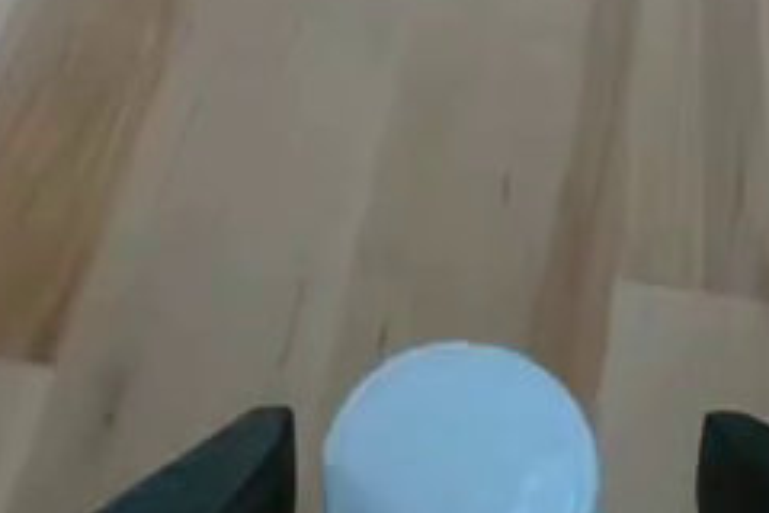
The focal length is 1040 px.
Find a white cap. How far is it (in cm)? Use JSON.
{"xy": [463, 479], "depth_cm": 9.7}
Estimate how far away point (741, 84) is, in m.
0.190
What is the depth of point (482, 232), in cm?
17.8
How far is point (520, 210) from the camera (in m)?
0.180
